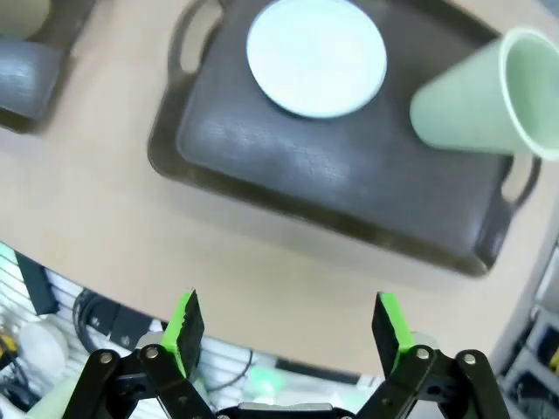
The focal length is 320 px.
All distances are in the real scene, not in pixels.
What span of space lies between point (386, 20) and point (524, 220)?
0.965 feet

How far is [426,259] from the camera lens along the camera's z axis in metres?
0.31

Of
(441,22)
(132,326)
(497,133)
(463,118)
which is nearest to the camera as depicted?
(497,133)

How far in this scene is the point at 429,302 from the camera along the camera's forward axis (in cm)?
33.4

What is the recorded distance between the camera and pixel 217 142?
0.28m

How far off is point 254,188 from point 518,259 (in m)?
0.35

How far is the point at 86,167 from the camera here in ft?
0.96

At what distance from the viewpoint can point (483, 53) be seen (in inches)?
6.34

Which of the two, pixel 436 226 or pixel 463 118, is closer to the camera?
pixel 463 118

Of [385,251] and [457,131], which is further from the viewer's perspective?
[385,251]

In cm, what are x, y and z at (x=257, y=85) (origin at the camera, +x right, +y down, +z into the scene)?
(-2.4, -12.2, 27.6)

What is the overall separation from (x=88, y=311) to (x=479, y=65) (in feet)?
2.00

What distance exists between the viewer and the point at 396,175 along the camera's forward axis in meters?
0.30

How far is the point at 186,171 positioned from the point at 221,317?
0.521 feet

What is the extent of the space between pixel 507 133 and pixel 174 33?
0.965ft

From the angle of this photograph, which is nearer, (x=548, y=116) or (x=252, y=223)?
(x=548, y=116)

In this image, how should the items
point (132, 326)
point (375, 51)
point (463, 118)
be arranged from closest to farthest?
point (463, 118), point (375, 51), point (132, 326)

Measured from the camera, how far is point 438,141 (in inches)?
10.57

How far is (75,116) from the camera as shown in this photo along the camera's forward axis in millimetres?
281

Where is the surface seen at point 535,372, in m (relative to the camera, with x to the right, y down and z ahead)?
(1.412, 0.870, 1.204)

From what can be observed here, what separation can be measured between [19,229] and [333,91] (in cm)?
39.1

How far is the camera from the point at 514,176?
307mm

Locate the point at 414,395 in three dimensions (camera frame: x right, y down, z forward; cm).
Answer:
(3.9, 5.4, 7.9)
